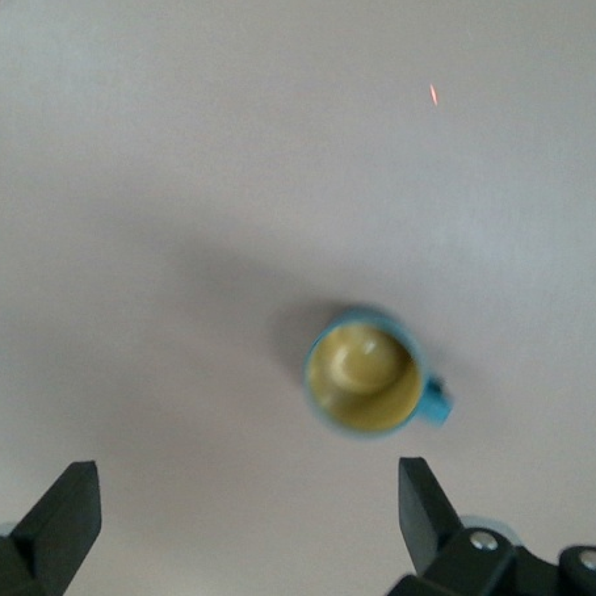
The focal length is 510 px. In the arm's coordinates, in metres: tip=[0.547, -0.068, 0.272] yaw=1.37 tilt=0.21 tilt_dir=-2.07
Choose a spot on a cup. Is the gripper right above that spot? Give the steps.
Cup: pixel (365, 374)
Going straight down, the gripper lands at: (329, 336)
Error right in the picture: about 0.029 m
Error up in the picture: about -0.033 m
Picture right, in the arm's axes = (cos(yaw), sin(yaw)) = (cos(1.37), sin(1.37)) = (0.199, 0.980)
Picture up, in the arm's axes = (-sin(yaw), cos(yaw)) = (-0.980, 0.199)
Move = error right * picture right + error up * picture up = 0.029 * (0.199, 0.980) + (-0.033) * (-0.980, 0.199) = (0.038, 0.022) m
Target = tip + move = (0.547, -0.068) + (0.038, 0.022) = (0.585, -0.046) m
Length of the move = sqrt(0.038^2 + 0.022^2) = 0.044 m
Lined up (within 0.02 m)? 0.044 >= 0.02, so no
